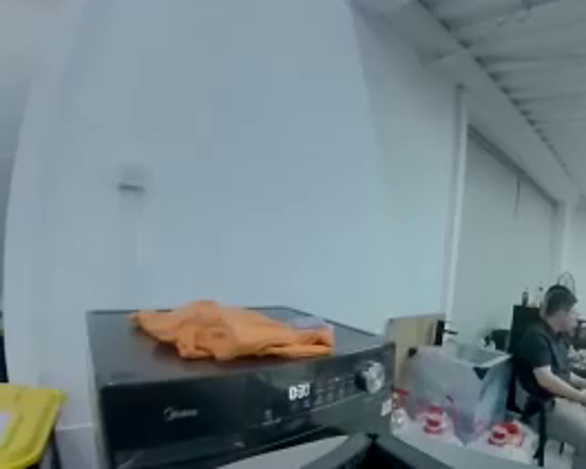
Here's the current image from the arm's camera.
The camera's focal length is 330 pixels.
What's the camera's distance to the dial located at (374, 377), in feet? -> 2.1 ft
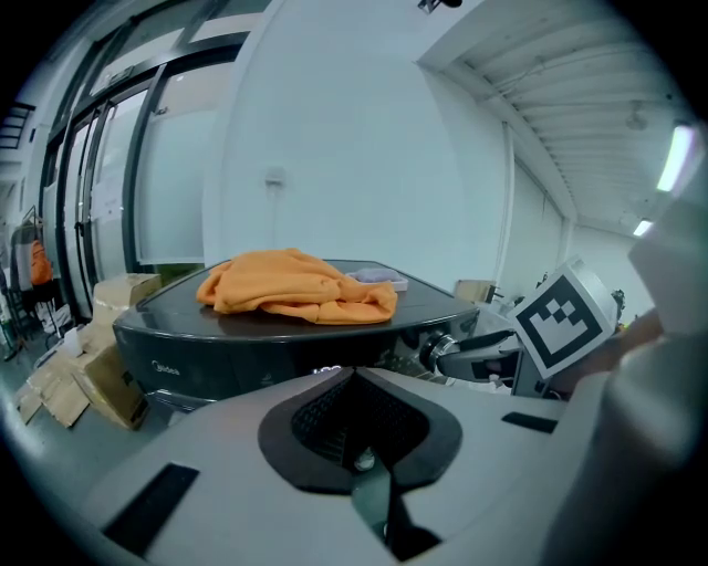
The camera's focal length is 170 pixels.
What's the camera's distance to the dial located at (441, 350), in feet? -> 0.7 ft
